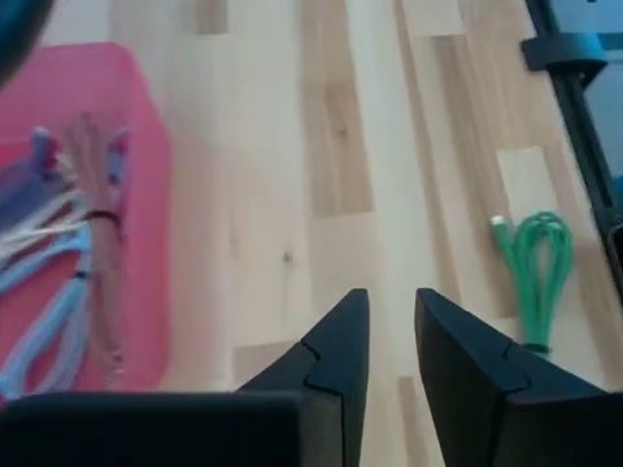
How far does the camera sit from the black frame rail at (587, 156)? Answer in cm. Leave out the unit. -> 27.2
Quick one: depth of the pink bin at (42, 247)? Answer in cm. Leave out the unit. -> 26.7
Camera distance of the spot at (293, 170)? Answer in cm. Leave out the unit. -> 28.3
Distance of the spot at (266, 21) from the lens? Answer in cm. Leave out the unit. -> 32.8
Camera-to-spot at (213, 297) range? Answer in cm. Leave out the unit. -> 25.8
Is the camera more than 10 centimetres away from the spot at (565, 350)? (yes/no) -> Yes.
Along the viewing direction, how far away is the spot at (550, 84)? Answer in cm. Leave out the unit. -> 29.5
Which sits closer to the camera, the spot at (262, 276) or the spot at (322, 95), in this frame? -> spot at (262, 276)
